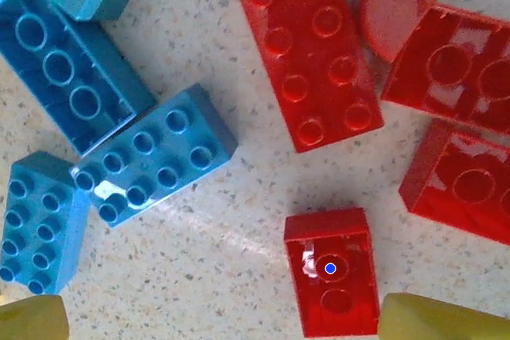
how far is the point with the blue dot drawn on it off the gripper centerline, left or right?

Right by 43 millimeters

